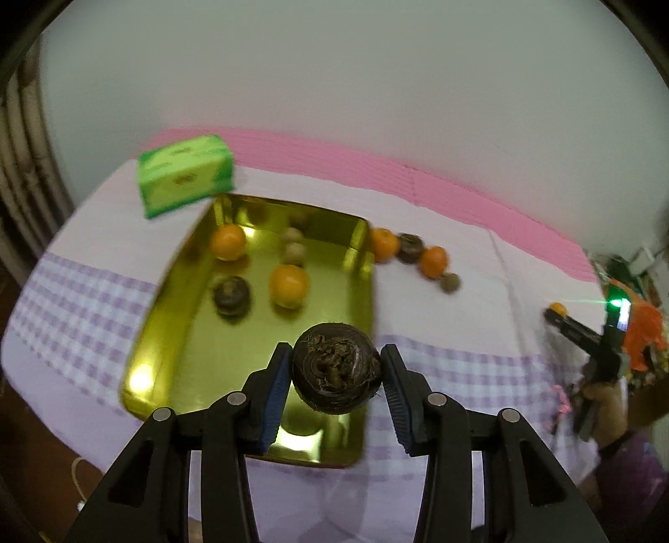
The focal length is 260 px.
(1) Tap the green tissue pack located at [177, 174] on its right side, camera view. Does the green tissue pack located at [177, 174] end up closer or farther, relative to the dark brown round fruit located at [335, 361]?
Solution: farther
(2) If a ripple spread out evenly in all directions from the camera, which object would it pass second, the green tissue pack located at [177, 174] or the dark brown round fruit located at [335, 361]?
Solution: the green tissue pack
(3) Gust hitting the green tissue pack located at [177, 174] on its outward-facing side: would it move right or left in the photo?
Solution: right
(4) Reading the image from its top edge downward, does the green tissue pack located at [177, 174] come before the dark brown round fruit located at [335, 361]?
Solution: yes
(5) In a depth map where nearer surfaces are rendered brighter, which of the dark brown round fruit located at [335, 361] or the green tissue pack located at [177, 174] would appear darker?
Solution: the green tissue pack
